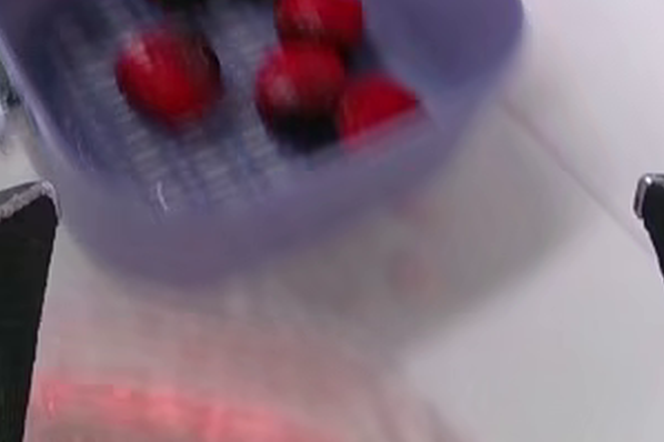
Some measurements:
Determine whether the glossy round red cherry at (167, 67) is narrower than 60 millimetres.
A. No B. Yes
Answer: B.
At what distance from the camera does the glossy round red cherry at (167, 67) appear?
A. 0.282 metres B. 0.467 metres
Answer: A.
